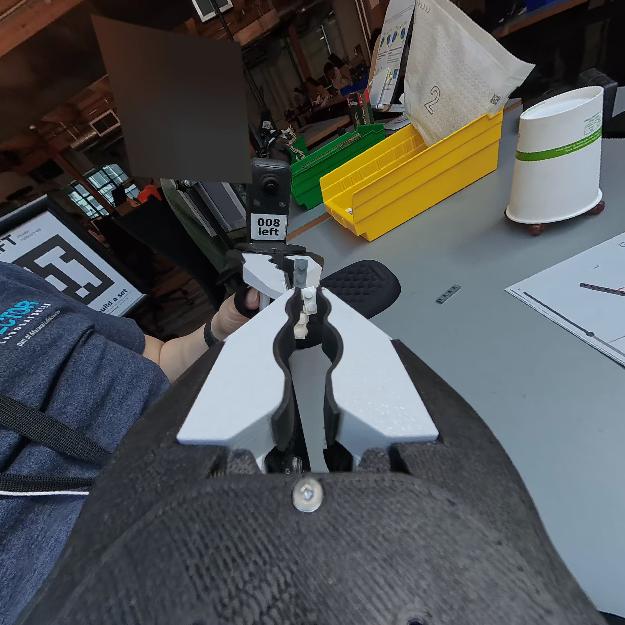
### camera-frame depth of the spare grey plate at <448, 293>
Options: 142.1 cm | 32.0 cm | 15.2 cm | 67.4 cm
32.0 cm

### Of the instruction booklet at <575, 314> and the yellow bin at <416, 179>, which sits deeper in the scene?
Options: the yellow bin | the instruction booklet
the yellow bin

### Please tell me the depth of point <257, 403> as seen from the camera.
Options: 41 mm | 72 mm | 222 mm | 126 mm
72 mm

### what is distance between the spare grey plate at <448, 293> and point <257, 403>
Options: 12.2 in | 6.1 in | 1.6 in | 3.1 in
12.2 in

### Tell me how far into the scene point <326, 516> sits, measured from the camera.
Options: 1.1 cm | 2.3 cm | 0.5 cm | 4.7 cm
4.7 cm

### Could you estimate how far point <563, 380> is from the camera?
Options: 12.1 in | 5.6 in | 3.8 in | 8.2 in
8.2 in

